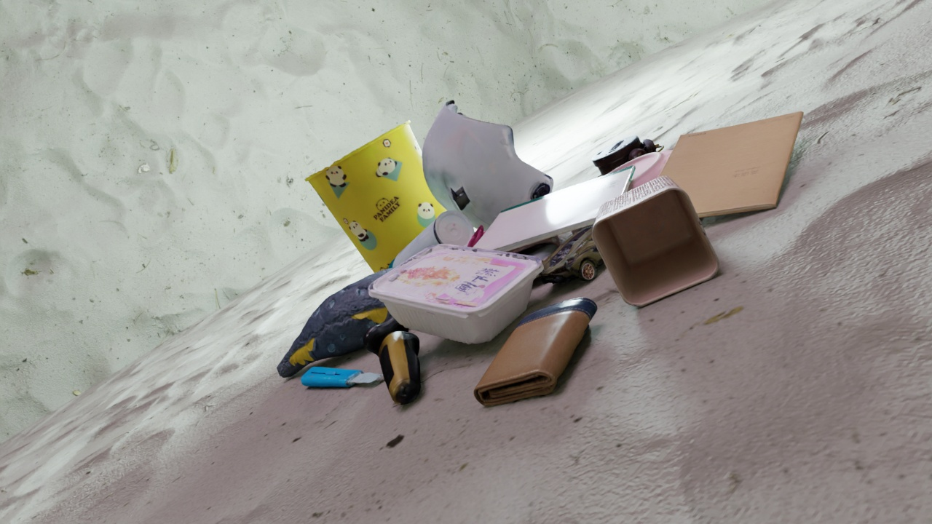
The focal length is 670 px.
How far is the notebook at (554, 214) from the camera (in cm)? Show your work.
Edge pixels: (476, 243), (629, 188)
Actual size ≈ 21.3 cm
Size in the image = √((629 - 476)² + (243 - 188)²) = 163 px
Distance = focal length × actual size / size in the image = 670 × 21.3 / 163 = 87.6 cm
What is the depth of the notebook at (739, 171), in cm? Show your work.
Edge pixels: (660, 175), (793, 148)
Actual size ≈ 15.7 cm
Size in the image = √((793 - 660)² + (175 - 148)²) = 136 px
Distance = focal length × actual size / size in the image = 670 × 15.7 / 136 = 77.3 cm
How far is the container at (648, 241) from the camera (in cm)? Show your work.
Edge pixels: (628, 190), (677, 293)
Actual size ≈ 10.9 cm
Size in the image = √((677 - 628)² + (293 - 190)²) = 114 px
Distance = focal length × actual size / size in the image = 670 × 10.9 / 114 = 64.1 cm
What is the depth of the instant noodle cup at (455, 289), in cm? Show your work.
Edge pixels: (372, 283), (527, 305)
Actual size ≈ 17.9 cm
Size in the image = √((527 - 372)² + (305 - 283)²) = 157 px
Distance = focal length × actual size / size in the image = 670 × 17.9 / 157 = 76.4 cm
